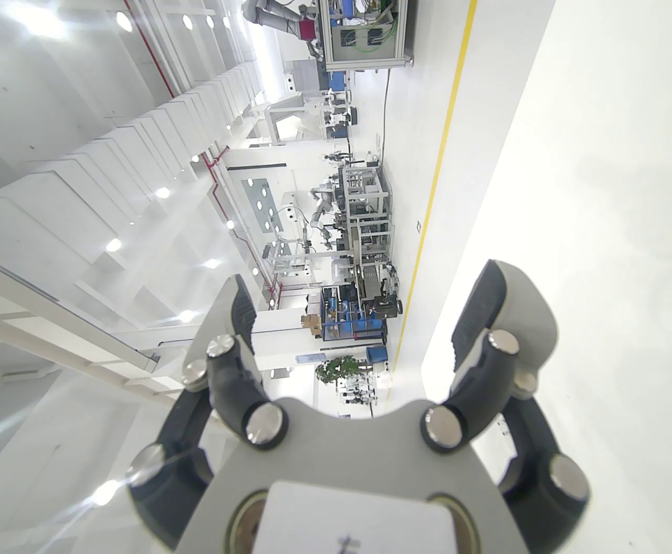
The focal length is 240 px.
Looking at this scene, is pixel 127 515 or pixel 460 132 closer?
pixel 460 132

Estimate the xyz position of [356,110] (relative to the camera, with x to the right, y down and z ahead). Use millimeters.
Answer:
(9, -3818, 5976)

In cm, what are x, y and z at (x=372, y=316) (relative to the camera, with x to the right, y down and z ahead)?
(37.1, 131.4, 541.0)

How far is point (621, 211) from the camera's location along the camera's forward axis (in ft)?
0.618

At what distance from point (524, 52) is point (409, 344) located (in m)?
3.570

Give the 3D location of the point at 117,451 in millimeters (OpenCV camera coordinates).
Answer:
(-3972, 3205, 3860)

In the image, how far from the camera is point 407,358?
13.003 feet

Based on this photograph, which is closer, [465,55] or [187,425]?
[187,425]

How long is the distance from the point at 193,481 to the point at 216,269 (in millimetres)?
6378

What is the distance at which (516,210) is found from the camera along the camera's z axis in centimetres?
30.4

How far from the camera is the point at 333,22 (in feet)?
7.638

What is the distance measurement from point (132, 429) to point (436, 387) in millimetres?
6041

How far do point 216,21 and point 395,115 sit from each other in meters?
4.948

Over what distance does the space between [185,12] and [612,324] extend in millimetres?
6910

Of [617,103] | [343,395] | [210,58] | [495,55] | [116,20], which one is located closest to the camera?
[617,103]

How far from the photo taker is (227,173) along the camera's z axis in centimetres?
582.2

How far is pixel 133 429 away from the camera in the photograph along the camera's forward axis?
414.0 cm

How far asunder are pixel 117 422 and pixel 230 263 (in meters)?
3.419

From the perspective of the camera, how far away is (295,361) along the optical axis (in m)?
6.003

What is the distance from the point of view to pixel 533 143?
0.269 metres

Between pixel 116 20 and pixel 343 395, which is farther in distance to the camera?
pixel 343 395

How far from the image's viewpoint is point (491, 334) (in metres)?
0.076

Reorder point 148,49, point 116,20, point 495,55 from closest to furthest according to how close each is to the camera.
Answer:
point 495,55 < point 116,20 < point 148,49
